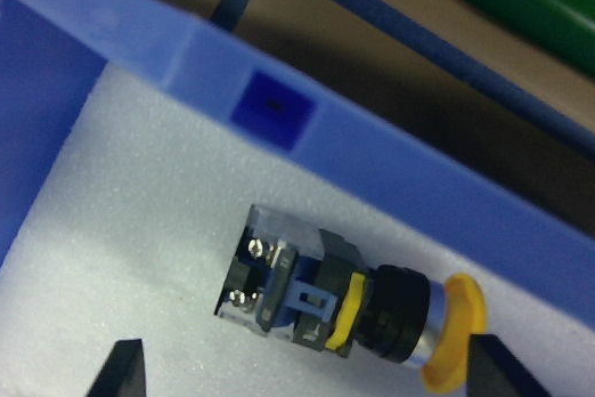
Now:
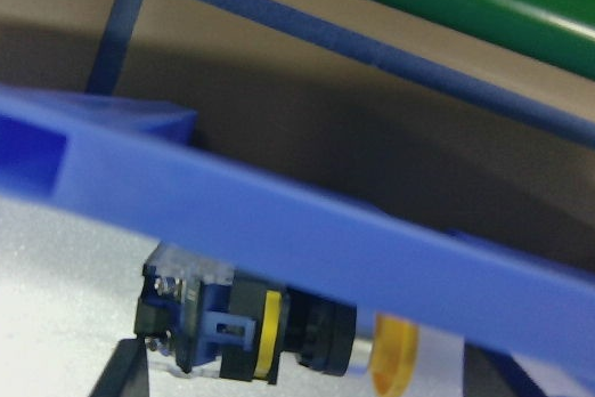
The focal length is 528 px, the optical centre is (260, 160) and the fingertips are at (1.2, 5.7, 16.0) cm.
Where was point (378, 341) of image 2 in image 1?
[443, 341]
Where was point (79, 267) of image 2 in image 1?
[165, 217]
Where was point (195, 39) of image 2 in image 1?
[304, 25]
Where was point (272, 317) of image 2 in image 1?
[355, 296]
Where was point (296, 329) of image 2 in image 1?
[370, 312]
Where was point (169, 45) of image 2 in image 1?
[278, 26]
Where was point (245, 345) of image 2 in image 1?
[324, 316]
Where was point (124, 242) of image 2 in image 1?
[212, 202]
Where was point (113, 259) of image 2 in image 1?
[198, 216]
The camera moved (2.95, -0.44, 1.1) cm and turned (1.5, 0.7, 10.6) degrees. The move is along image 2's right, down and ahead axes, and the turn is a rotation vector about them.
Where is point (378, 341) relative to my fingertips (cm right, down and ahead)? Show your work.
Match in image 1: (443, 341)
Lens distortion: small
Without the rotation = (443, 341) rotated by (-1.5, -0.7, -10.6) degrees = (469, 319)
Shift in x = 469 - 378 = 91 px
Pixels from centre = 469 - 260 = 209 px
Depth = (focal length × move right - pixels from centre × move ahead) / shift = (528 × 2.95 - 209 × 1.1) / 91 = (1557.6 - 229.9) / 91 = 1327.7 / 91 = 14.6 cm
Right of the camera = (x - centre x) × depth / focal length = (378 - 260) × 14.6 / 528 = 3.3 cm
Down from the camera = (y - centre y) × depth / focal length = (341 - 160) × 14.6 / 528 = 5.0 cm
Offset = (right, down, depth) - fingertips = (3.3, 5.0, 14.6) - (1.2, 5.7, 16.0) = (2.1, -0.7, -1.4) cm
If I closed now, would that point be between the fingertips? maybe
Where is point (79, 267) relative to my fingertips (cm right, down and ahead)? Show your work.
Match in image 1: (165, 217)
Lens distortion: small
Without the rotation = (165, 217) rotated by (-1.5, -0.7, -10.6) degrees = (171, 248)
Shift in x = 171 - 79 = 92 px
Pixels from centre = 171 - 260 = -89 px
Depth = (focal length × move right - pixels from centre × move ahead) / shift = (528 × 2.95 - (-89) × 1.1) / 92 = (1557.6 - (-97.9)) / 92 = 1655.5 / 92 = 18.0 cm
Right of the camera = (x - centre x) × depth / focal length = (79 - 260) × 18.0 / 528 = -6.2 cm
Down from the camera = (y - centre y) × depth / focal length = (267 - 160) × 18.0 / 528 = 3.6 cm
Offset = (right, down, depth) - fingertips = (-6.2, 3.6, 18.0) - (1.2, 5.7, 16.0) = (-7.4, -2.1, 2.0) cm
If I closed now, would that point be between the fingertips? no
